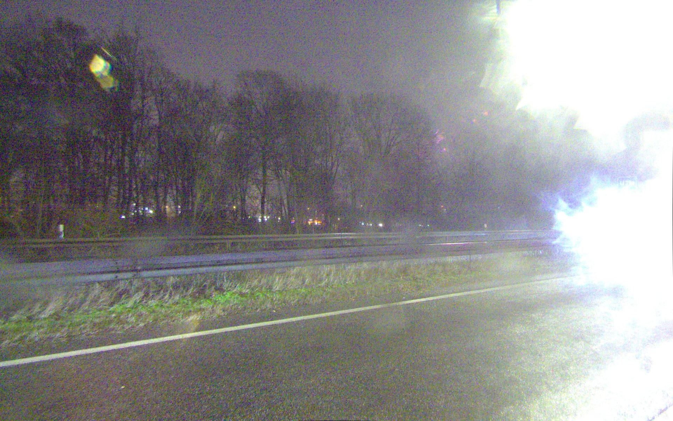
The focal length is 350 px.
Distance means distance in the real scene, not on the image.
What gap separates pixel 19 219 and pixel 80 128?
12.3m

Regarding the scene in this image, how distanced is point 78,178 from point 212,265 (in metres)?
26.4

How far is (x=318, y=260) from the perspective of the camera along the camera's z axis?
666cm

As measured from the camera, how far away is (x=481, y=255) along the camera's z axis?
32.2 ft

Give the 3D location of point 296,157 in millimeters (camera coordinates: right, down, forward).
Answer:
(-3151, -3959, 25618)

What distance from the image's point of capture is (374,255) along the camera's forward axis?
735cm

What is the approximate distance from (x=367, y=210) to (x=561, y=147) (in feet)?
163

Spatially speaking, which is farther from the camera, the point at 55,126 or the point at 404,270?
the point at 55,126

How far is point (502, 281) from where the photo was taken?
24.1 feet

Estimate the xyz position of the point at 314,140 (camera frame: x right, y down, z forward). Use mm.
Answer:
(-1682, -4780, 23752)

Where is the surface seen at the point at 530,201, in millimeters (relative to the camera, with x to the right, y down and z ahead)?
(20167, -1155, 36436)

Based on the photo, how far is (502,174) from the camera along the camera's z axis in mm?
53414

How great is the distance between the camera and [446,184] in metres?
59.7

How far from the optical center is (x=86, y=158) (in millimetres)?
25306

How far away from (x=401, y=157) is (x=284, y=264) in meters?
18.1

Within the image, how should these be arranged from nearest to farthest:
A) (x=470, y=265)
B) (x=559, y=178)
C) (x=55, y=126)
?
(x=470, y=265) → (x=55, y=126) → (x=559, y=178)

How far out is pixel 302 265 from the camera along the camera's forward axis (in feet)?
22.8

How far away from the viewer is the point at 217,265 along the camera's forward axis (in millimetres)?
5698

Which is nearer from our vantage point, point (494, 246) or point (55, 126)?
point (494, 246)

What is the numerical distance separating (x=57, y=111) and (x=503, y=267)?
85.0 ft

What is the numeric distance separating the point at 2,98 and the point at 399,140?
2540cm

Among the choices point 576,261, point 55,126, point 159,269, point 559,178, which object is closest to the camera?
point 159,269

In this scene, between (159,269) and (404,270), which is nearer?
(159,269)
